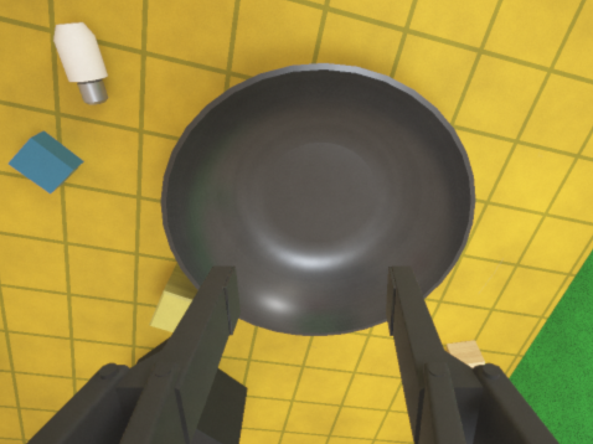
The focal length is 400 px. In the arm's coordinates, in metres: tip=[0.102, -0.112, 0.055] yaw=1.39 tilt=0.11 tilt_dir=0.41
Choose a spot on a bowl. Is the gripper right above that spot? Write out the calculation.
Bowl: pixel (318, 195)
Going straight down, the gripper lands at: (311, 177)
Gap right in the image ≈ 0.004 m
Gap up in the image ≈ -0.013 m
Image right, in the arm's axes = (cos(yaw), sin(yaw)) = (cos(1.39), sin(1.39)) = (0.180, 0.984)
Image up, in the arm's axes = (-sin(yaw), cos(yaw)) = (-0.984, 0.180)
Move = gap right * image right + gap up * image up = 0.004 * (0.180, 0.984) + (-0.013) * (-0.984, 0.180) = (0.014, 0.002) m
New position = tip + move = (0.102, -0.112) + (0.014, 0.002) = (0.116, -0.110) m
Distance to move = sqrt(0.014^2 + 0.002^2) = 0.014 m
Lined up (within 0.02 m)? 0.014 < 0.02, so yes
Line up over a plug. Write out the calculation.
Plug: pixel (82, 61)
Going straight down, the gripper lands at: (311, 177)
Gap right in the image ≈ -0.120 m
Gap up in the image ≈ 0.078 m
Image right, in the arm's axes = (cos(yaw), sin(yaw)) = (cos(1.39), sin(1.39)) = (0.180, 0.984)
Image up, in the arm's axes = (-sin(yaw), cos(yaw)) = (-0.984, 0.180)
Move = gap right * image right + gap up * image up = -0.120 * (0.180, 0.984) + 0.078 * (-0.984, 0.180) = (-0.098, -0.104) m
New position = tip + move = (0.102, -0.112) + (-0.098, -0.104) = (0.004, -0.216) m
Distance to move = sqrt((-0.098)^2 + (-0.104)^2) = 0.143 m
Lined up to begin with (within 0.02 m)? 0.143 >= 0.02, so no
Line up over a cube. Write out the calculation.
Cube: pixel (174, 300)
Going straight down, the gripper lands at: (311, 177)
Gap right in the image ≈ -0.095 m
Gap up in the image ≈ -0.075 m
Image right, in the arm's axes = (cos(yaw), sin(yaw)) = (cos(1.39), sin(1.39)) = (0.180, 0.984)
Image up, in the arm's axes = (-sin(yaw), cos(yaw)) = (-0.984, 0.180)
Move = gap right * image right + gap up * image up = -0.095 * (0.180, 0.984) + (-0.075) * (-0.984, 0.180) = (0.057, -0.107) m
New position = tip + move = (0.102, -0.112) + (0.057, -0.107) = (0.159, -0.219) m
Distance to move = sqrt(0.057^2 + (-0.107)^2) = 0.121 m
Lined up to begin with (within 0.02 m)? 0.121 >= 0.02, so no
